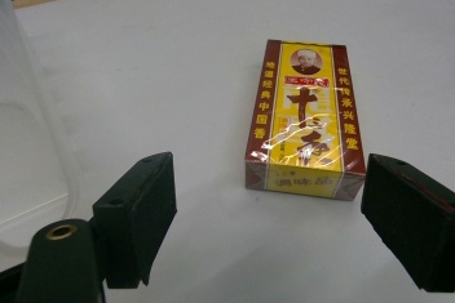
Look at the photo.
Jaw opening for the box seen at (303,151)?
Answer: Looks like 57 millimeters.
